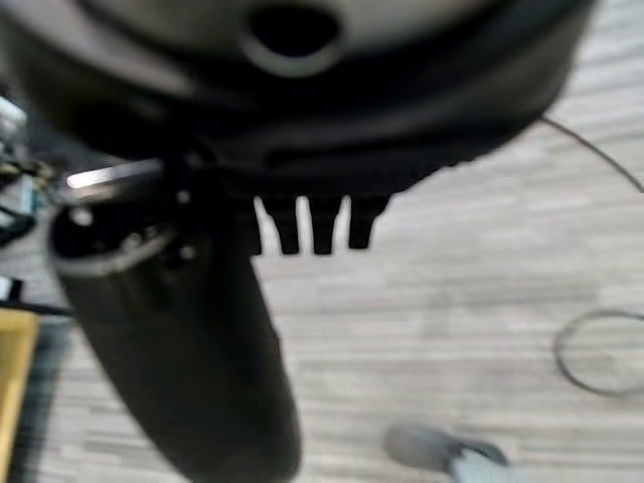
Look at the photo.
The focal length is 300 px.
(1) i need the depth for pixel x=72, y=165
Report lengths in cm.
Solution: Pixel x=72, y=165 sits about 5.3cm away.
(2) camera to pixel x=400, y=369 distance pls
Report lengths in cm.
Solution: 55.7cm or so.
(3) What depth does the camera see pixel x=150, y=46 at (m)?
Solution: Pixel x=150, y=46 sits about 0.042m away.
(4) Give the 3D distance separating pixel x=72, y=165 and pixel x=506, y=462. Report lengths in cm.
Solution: roughly 63.8cm
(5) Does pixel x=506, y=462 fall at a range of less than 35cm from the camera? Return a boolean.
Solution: False
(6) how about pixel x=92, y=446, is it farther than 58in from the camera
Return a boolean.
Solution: False
